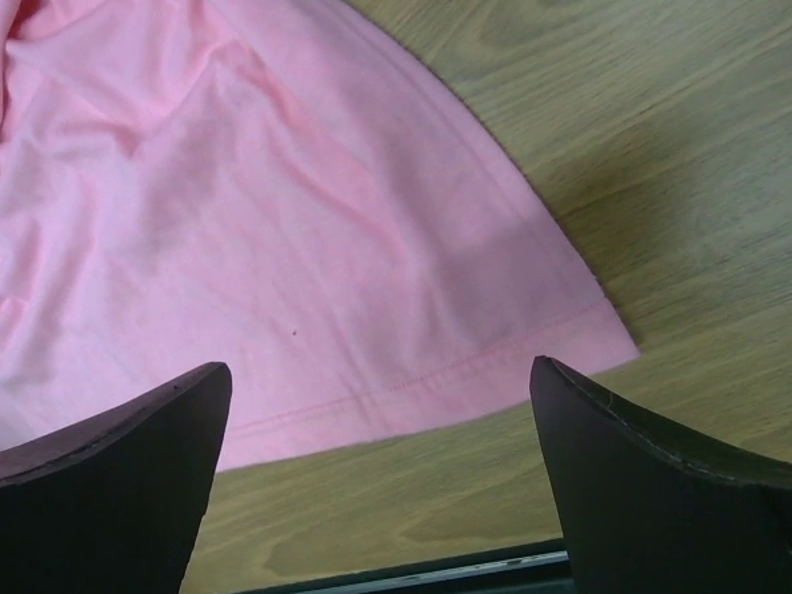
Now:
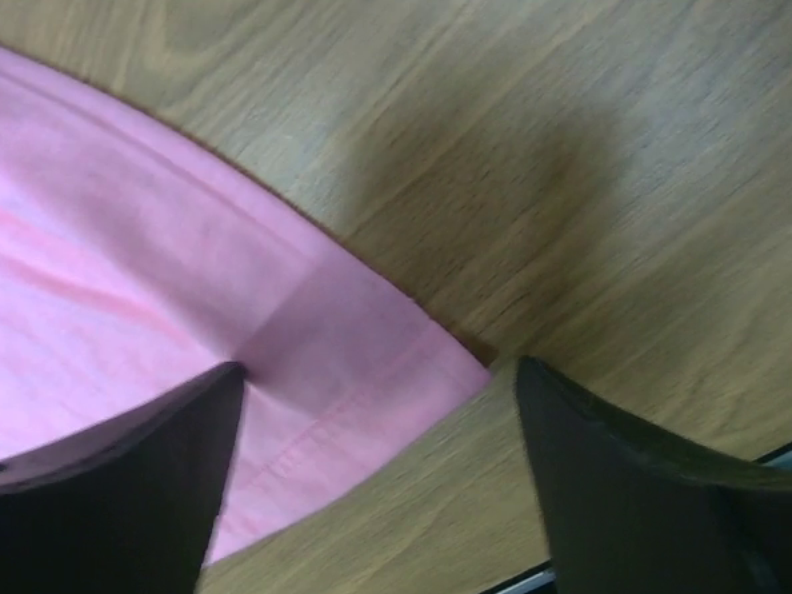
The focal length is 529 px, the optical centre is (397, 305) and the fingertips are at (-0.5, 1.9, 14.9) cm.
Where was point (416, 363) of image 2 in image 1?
[581, 327]
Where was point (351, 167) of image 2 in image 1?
[586, 162]
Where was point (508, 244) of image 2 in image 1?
[691, 253]
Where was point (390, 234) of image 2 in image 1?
[597, 221]
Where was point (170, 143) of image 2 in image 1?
[454, 109]
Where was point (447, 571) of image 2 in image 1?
[534, 512]
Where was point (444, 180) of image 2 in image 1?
[658, 191]
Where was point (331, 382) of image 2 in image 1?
[505, 324]
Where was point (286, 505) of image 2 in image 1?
[427, 413]
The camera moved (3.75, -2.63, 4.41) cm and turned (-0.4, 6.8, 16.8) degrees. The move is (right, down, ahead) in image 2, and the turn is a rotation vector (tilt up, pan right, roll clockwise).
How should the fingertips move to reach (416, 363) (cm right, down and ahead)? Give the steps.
Match in image 1: (581, 327)
Lens distortion: small
With the camera's turn undone = (581, 327) rotated by (0.4, -6.8, -16.8) degrees = (512, 279)
Parallax in x = 512 - 416 = 96 px
Pixels from centre = 512 - 397 = 115 px
Depth = (focal length * move right - pixels from centre * move ahead) / parallax = (529 * 3.75 - 115 * 4.41) / 96 = (1983.75 - 507.15) / 96 = 1476.6 / 96 = 15.4 cm
Right of the camera = (x - centre x) * depth / focal length = (416 - 397) * 15.4 / 529 = 0.6 cm
Down from the camera = (y - centre y) * depth / focal length = (363 - 305) * 15.4 / 529 = 1.7 cm
From the fingertips = (right, down, depth) - fingertips = (0.6, 1.7, 15.4) - (-0.5, 1.9, 14.9) = (1.1, -0.2, 0.5) cm
If I closed now, would that point be between the fingertips? yes
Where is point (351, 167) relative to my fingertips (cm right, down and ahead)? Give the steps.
Match in image 1: (586, 162)
Lens distortion: small
With the camera's turn undone = (586, 162) rotated by (0.4, -6.8, -16.8) degrees = (471, 124)
Parallax in x = 471 - 351 = 120 px
Pixels from centre = 471 - 397 = 74 px
Depth = (focal length * move right - pixels from centre * move ahead) / parallax = (529 * 3.75 - 74 * 4.41) / 120 = (1983.75 - 326.34) / 120 = 1657.41 / 120 = 13.8 cm
Right of the camera = (x - centre x) * depth / focal length = (351 - 397) * 13.8 / 529 = -1.2 cm
Down from the camera = (y - centre y) * depth / focal length = (167 - 305) * 13.8 / 529 = -3.6 cm
From the fingertips = (right, down, depth) - fingertips = (-1.2, -3.6, 13.8) - (-0.5, 1.9, 14.9) = (-0.7, -5.5, -1.1) cm
If I closed now, would that point be between the fingertips? no
